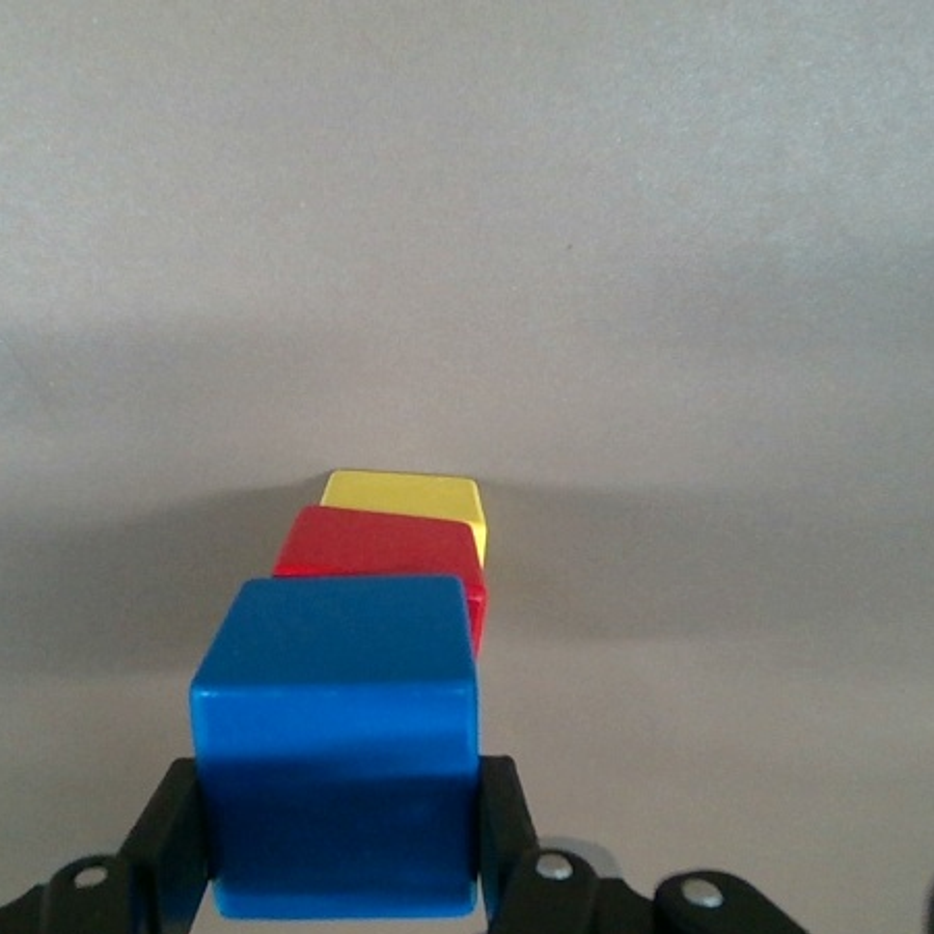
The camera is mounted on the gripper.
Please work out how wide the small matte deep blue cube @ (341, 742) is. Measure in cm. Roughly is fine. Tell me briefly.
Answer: Probably around 5 cm.
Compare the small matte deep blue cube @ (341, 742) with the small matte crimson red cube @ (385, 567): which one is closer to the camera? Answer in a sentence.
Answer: The small matte deep blue cube is in front.
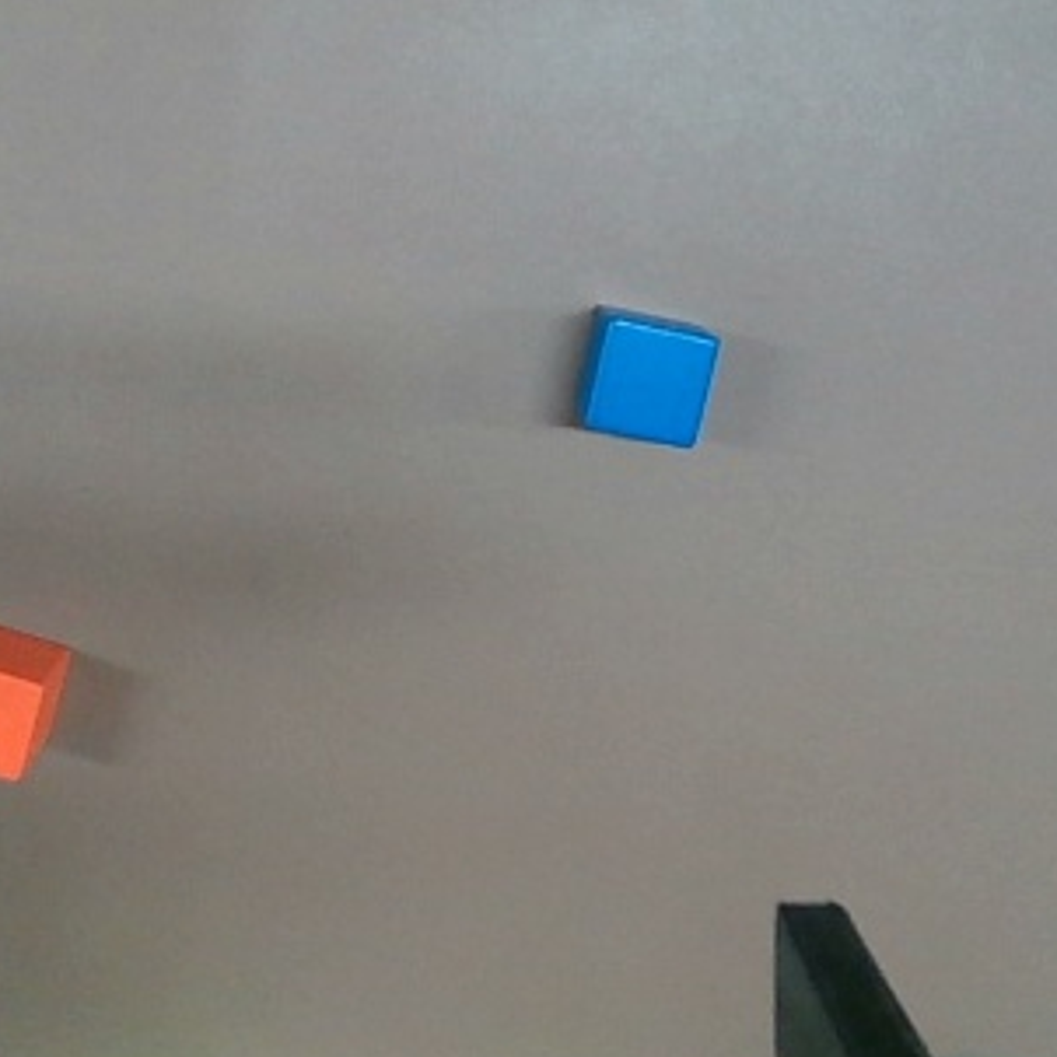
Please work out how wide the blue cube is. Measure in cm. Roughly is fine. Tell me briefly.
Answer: Probably around 6 cm.
